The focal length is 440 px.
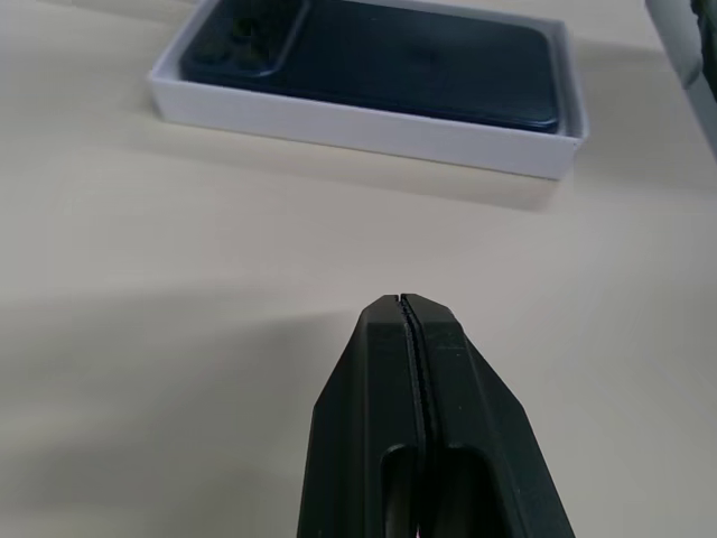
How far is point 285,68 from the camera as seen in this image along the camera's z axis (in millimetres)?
181

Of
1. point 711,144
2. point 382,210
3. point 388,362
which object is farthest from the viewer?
point 711,144

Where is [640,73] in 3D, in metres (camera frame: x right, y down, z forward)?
(0.151, -0.105, 0.232)

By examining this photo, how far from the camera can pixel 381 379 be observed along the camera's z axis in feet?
0.215

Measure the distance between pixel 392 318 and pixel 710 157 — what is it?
0.206 metres

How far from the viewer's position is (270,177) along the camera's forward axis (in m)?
0.169

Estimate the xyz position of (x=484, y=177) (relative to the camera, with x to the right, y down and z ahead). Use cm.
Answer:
(5.1, -3.8, 17.9)

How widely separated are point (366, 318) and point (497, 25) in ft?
0.652

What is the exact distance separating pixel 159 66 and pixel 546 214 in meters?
0.164

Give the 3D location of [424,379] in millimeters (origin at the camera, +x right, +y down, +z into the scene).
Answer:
(10, 16, 66)

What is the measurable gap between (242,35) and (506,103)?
11.8cm

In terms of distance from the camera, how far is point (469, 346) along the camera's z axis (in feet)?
0.240

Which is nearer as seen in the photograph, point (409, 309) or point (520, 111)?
point (409, 309)

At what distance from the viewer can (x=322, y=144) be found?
18.0 centimetres

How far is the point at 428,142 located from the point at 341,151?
3.5 cm

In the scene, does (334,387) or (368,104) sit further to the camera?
(368,104)

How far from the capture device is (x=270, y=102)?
6.77 inches

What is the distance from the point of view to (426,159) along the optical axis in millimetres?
180

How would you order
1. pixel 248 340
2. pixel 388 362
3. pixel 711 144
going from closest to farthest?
pixel 388 362 < pixel 248 340 < pixel 711 144

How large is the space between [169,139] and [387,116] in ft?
0.284

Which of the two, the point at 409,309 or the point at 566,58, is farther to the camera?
the point at 566,58

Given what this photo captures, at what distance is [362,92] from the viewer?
0.179m

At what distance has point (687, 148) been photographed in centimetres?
20.1
